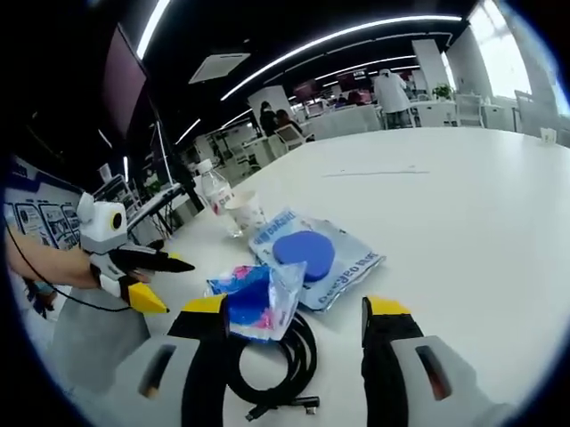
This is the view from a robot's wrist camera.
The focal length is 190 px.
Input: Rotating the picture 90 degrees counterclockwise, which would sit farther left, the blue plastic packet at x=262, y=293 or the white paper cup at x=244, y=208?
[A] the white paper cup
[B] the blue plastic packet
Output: A
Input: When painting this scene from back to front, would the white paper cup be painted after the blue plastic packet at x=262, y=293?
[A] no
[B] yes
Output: A
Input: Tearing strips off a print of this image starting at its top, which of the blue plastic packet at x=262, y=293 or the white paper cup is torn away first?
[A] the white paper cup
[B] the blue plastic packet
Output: A
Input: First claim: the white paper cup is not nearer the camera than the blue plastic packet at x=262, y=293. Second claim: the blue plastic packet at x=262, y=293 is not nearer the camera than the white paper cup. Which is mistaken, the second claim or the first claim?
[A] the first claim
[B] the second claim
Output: B
